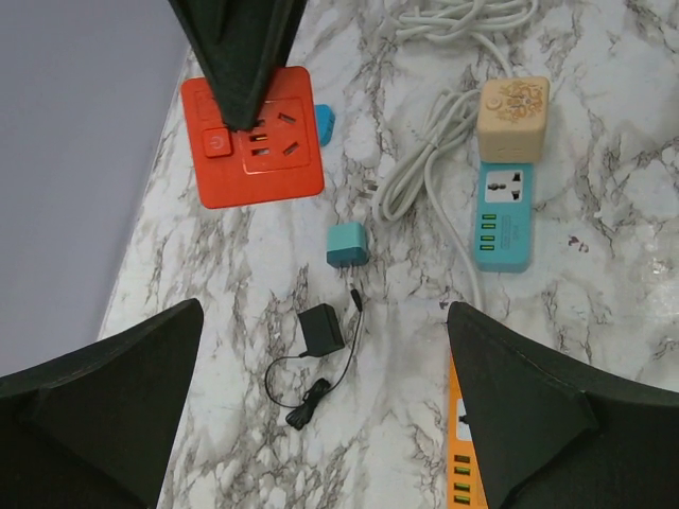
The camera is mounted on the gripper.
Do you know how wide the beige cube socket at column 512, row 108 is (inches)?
About 2.2 inches
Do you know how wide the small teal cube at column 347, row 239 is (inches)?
About 1.7 inches
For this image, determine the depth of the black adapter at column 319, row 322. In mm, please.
About 446 millimetres
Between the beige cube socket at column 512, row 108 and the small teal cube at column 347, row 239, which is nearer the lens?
The beige cube socket
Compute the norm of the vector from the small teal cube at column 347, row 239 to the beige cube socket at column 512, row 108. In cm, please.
About 20.7 centimetres
